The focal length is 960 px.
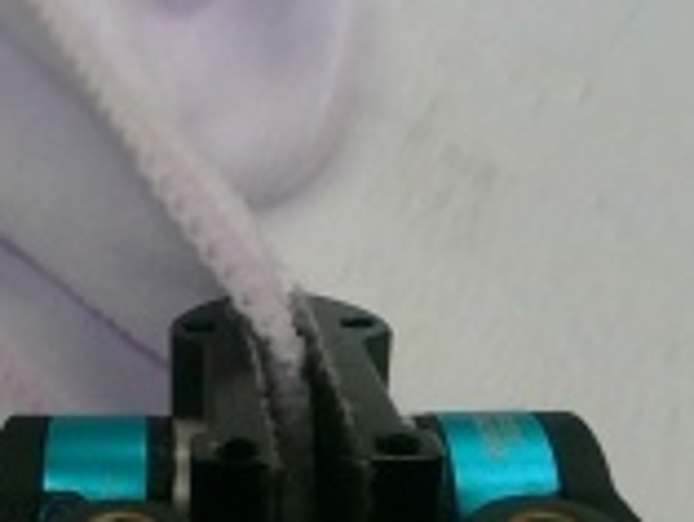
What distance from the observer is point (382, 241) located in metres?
0.174

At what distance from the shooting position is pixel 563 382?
160 mm

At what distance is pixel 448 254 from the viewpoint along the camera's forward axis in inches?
6.82

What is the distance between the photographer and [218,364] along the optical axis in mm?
96

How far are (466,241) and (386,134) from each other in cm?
2.8

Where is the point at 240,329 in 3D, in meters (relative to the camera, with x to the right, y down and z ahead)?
(-0.013, 0.008, 0.111)

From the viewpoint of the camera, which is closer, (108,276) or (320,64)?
(108,276)

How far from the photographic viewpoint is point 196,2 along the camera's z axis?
0.197 metres

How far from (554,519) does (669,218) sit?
0.119 meters

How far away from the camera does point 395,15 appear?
20.9 cm

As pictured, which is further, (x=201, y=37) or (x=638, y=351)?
(x=201, y=37)

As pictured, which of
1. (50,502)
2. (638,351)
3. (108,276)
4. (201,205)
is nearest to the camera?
(50,502)

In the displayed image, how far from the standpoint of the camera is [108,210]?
14.2 cm

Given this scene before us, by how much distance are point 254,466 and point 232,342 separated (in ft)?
0.095

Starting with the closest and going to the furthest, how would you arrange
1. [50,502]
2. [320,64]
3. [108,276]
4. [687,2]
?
1. [50,502]
2. [108,276]
3. [320,64]
4. [687,2]

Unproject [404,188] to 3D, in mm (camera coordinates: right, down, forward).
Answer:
(10, -13, 182)

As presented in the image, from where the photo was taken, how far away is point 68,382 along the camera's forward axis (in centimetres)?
14.3

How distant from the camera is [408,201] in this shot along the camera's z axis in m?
0.180

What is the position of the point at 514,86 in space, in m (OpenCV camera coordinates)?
(0.031, -0.034, 0.200)

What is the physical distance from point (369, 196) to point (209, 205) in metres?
0.061

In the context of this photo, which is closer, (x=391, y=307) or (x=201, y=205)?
(x=201, y=205)

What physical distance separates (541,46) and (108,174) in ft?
0.336

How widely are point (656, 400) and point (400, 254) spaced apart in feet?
0.154
